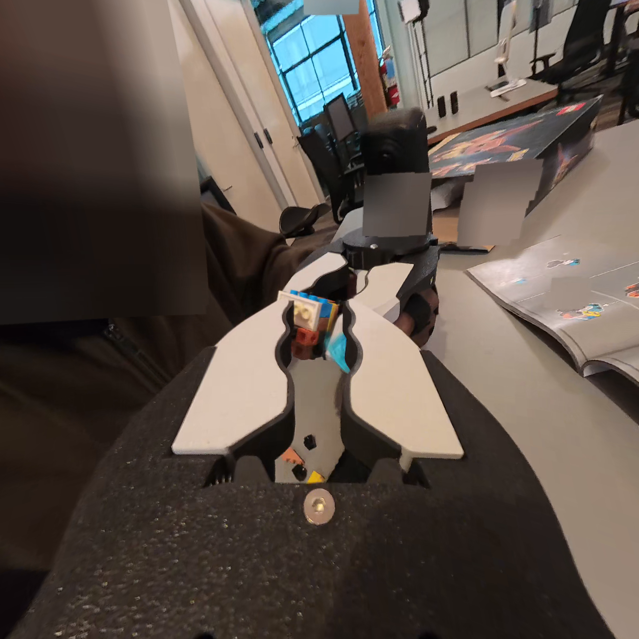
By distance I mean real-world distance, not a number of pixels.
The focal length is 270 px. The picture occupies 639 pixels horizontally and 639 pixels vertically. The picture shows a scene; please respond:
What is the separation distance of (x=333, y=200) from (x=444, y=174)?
1.717 metres

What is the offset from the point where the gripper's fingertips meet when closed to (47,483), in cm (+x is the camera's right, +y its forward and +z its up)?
(-22.1, 7.3, -14.1)

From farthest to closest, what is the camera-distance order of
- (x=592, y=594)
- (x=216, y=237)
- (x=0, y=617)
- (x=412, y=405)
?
1. (x=216, y=237)
2. (x=0, y=617)
3. (x=592, y=594)
4. (x=412, y=405)

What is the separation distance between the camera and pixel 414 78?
4.813 m

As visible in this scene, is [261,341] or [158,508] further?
[261,341]

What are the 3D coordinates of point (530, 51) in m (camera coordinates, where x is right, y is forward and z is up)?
(3.458, 4.397, 4.391)

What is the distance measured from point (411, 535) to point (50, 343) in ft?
1.013

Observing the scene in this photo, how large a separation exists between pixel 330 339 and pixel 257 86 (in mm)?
4044

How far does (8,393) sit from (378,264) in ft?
1.012

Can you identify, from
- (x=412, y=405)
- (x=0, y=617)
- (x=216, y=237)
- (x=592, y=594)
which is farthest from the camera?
(x=216, y=237)

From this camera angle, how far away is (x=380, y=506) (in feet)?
0.165

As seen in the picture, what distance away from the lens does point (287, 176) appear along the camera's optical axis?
3464mm

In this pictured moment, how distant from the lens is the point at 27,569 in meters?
0.197

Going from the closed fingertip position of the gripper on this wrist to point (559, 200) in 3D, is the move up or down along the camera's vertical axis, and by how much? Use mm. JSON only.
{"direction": "up", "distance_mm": 168}

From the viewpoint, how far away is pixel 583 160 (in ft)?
1.489

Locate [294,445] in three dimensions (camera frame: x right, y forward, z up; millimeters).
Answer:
(-25, 265, -125)

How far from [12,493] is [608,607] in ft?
1.246

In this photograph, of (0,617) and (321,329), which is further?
(0,617)

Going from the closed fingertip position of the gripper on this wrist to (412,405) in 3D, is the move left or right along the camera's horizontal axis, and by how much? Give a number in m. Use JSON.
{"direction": "right", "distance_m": 0.026}

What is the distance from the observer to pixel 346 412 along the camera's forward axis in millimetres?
73

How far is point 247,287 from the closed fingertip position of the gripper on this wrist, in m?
0.286

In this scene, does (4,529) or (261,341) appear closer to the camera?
(261,341)

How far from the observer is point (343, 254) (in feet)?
0.733

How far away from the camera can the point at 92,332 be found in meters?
0.251

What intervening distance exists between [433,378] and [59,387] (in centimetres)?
30.4

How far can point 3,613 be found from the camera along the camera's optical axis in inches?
7.38

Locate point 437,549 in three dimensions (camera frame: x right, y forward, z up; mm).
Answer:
(20, 45, -39)
